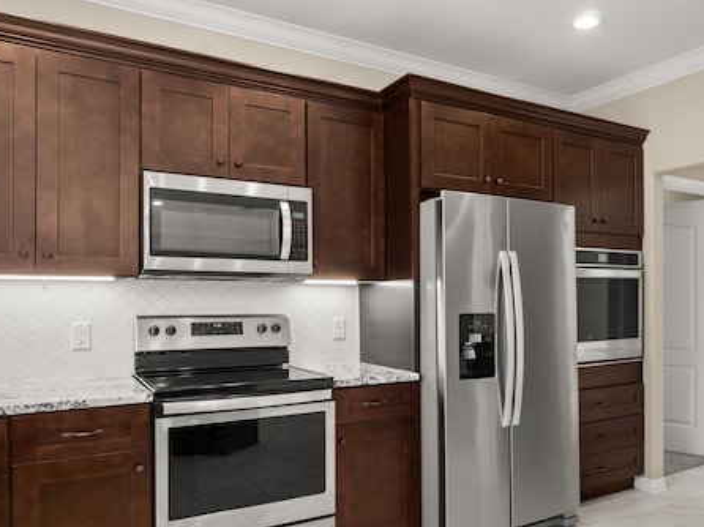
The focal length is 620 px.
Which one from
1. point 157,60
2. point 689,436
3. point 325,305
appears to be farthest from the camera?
point 689,436

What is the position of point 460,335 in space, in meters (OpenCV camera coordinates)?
(0.56, 0.37, 3.17)

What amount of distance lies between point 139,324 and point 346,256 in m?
1.10

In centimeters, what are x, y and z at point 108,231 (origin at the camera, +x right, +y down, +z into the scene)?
(-108, -14, 290)

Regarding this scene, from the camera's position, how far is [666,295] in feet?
17.6

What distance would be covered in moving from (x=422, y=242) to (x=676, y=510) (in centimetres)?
239

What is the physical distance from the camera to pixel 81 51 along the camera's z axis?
289 cm

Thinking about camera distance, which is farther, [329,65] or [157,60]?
[329,65]

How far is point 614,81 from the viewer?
14.5 ft

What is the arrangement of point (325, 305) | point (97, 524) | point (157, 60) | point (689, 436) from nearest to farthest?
point (97, 524), point (157, 60), point (325, 305), point (689, 436)

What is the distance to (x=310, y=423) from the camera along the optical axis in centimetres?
293

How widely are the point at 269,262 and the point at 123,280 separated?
28.2 inches

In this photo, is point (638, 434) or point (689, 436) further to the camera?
point (689, 436)

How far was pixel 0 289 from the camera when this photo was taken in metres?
2.97

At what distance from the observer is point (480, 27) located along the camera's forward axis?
361 centimetres

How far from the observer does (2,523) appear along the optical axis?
2.37m

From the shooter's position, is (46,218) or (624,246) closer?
(46,218)

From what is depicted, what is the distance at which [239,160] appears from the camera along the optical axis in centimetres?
318

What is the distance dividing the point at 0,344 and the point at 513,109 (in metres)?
2.94

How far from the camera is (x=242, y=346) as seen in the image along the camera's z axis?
3347mm

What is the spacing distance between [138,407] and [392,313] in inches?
56.6

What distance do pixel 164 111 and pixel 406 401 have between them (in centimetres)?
186

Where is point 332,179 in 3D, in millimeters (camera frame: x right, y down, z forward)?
(-101, -457, 3430)
